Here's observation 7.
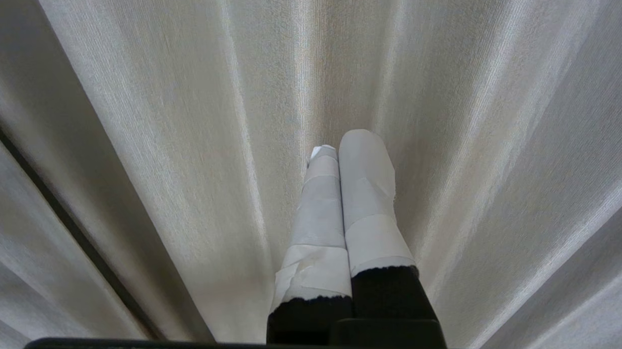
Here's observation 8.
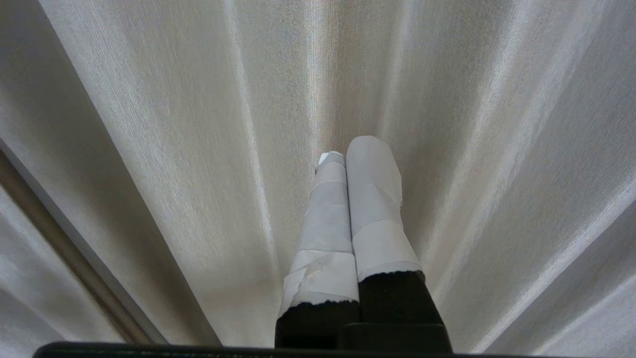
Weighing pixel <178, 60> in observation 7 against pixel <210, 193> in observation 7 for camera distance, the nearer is pixel <178, 60> in observation 7.
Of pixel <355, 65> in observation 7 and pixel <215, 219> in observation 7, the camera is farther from pixel <215, 219> in observation 7.
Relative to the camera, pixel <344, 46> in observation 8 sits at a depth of 196 mm.
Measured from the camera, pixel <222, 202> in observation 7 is 243 mm away.
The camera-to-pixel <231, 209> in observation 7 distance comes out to 249 mm.
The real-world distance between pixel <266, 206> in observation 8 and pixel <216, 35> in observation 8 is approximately 115 mm.
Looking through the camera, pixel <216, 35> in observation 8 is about 202 mm away.
